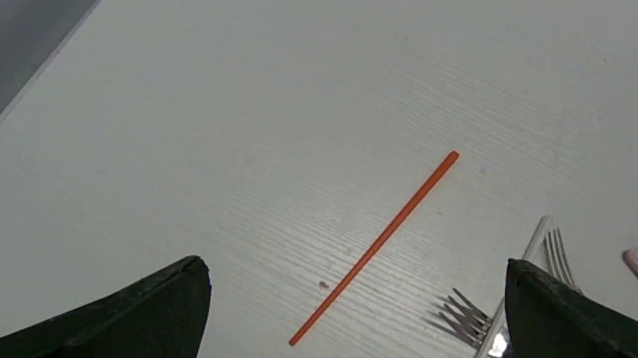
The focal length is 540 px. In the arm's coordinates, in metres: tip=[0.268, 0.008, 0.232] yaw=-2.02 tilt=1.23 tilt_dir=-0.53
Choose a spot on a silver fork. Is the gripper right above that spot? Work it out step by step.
Silver fork: at (467, 320)
Where the gripper would land: (298, 341)
Error right in the image ≈ 0.118 m
Error up in the image ≈ 0.017 m
Image right, in the arm's axes = (cos(yaw), sin(yaw)) = (cos(-2.02), sin(-2.02)) = (-0.434, -0.901)
Image up, in the arm's axes = (-sin(yaw), cos(yaw)) = (0.901, -0.434)
Move = error right · image right + error up · image up = 0.118 · (-0.434, -0.901) + 0.017 · (0.901, -0.434) = (-0.036, -0.114) m
Goal = tip + move = (0.268, 0.008) + (-0.036, -0.114) = (0.232, -0.106) m
Length of the move = √((-0.036)² + (-0.114)²) = 0.120 m
Lined up (within 0.02 m)? 0.120 ≥ 0.02, so no
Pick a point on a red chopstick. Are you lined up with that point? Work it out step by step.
Red chopstick: at (452, 157)
Where the gripper would land: (298, 341)
Error right in the image ≈ 0.111 m
Error up in the image ≈ 0.140 m
Image right, in the arm's axes = (cos(yaw), sin(yaw)) = (cos(-2.02), sin(-2.02)) = (-0.434, -0.901)
Image up, in the arm's axes = (-sin(yaw), cos(yaw)) = (0.901, -0.434)
Move = error right · image right + error up · image up = 0.111 · (-0.434, -0.901) + 0.140 · (0.901, -0.434) = (0.078, -0.161) m
Goal = tip + move = (0.268, 0.008) + (0.078, -0.161) = (0.346, -0.153) m
Length of the move = √(0.078² + (-0.161)²) = 0.179 m
Lined up (within 0.02 m)? 0.179 ≥ 0.02, so no
